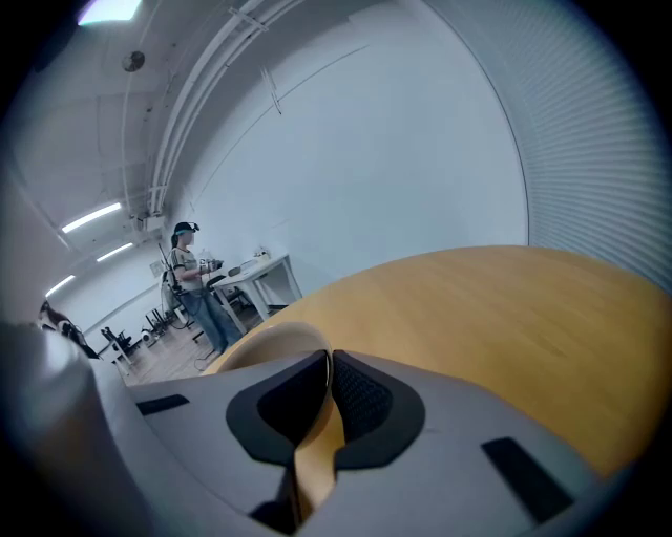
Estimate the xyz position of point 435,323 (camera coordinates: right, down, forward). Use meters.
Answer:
(0.160, 0.080, 0.214)

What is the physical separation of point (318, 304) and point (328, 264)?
104.1 cm

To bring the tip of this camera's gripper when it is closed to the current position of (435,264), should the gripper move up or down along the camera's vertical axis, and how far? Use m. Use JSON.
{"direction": "up", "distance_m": 0.073}

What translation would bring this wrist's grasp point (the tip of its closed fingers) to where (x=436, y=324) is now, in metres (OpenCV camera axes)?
(0.167, 0.028, 0.105)

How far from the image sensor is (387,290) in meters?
0.354

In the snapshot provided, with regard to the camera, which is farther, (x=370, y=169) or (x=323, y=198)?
(x=323, y=198)

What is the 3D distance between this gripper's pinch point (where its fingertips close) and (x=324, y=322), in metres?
0.227

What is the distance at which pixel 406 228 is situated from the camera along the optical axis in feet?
3.321

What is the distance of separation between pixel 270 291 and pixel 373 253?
4.822 feet

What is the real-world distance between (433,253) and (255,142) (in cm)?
178.4

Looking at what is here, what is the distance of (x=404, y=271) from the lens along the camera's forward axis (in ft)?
1.337

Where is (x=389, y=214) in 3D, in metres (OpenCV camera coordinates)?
(0.394, -0.406, 1.029)

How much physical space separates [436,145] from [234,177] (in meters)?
1.951

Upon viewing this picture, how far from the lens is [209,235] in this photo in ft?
7.354

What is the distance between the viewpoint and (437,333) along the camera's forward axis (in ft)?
0.646

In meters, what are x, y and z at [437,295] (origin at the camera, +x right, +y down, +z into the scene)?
(0.201, 0.044, 0.269)

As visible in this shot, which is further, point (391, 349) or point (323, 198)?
point (323, 198)

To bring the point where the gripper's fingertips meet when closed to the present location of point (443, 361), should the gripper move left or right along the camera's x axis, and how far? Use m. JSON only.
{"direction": "right", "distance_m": 0.144}

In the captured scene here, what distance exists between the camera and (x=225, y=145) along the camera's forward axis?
1351 mm

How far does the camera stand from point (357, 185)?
3.380 ft

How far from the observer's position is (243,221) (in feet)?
5.617

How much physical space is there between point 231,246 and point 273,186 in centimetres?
124.6

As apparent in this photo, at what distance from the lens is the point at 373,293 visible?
366 millimetres

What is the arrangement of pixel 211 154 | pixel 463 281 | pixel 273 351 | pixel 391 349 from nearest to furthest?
pixel 273 351 < pixel 391 349 < pixel 463 281 < pixel 211 154

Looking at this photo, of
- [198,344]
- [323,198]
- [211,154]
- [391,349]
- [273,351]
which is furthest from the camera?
[198,344]

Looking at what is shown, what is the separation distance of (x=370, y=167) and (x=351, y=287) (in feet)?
3.069
